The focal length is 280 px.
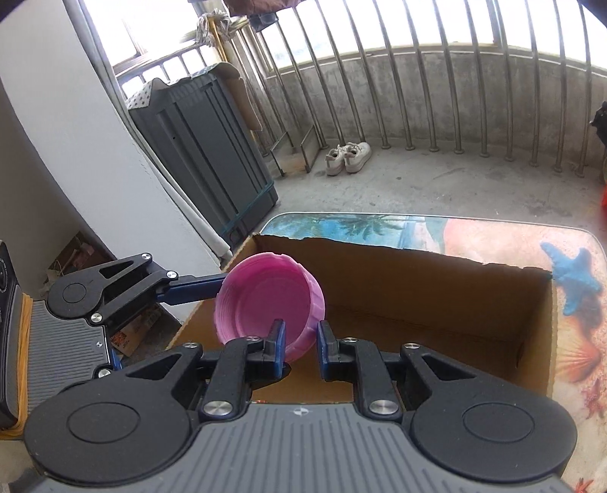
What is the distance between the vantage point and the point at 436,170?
121.5cm

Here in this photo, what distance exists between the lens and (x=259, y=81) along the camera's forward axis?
1.611 metres

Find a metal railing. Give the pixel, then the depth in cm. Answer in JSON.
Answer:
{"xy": [451, 76], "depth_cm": 102.5}

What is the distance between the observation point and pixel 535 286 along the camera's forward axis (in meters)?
0.162

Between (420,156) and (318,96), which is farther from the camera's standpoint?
(318,96)

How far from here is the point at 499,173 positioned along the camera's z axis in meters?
1.066

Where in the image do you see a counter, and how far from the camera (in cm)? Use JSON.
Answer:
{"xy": [493, 239], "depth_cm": 31.6}

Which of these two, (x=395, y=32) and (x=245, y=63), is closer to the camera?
(x=395, y=32)

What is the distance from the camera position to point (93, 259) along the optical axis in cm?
83.7

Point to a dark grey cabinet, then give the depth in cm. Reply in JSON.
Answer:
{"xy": [204, 151], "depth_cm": 102.4}

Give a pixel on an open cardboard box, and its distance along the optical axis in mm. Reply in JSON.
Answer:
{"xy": [436, 303], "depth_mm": 240}

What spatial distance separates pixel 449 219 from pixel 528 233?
0.123 m

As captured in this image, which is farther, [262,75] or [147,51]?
[262,75]

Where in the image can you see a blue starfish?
[573,276]

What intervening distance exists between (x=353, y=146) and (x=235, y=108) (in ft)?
2.177

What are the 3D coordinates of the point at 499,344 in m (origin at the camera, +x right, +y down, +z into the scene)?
(0.196, 0.087, 0.221)

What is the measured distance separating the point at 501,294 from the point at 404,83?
1424mm

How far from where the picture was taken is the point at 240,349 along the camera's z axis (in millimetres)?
85

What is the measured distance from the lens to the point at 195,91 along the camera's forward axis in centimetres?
90.0

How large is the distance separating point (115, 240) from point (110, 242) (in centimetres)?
1.9

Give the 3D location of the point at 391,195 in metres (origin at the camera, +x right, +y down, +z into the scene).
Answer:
(0.394, -0.278, 1.190)

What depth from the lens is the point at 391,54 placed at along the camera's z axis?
3.619 feet
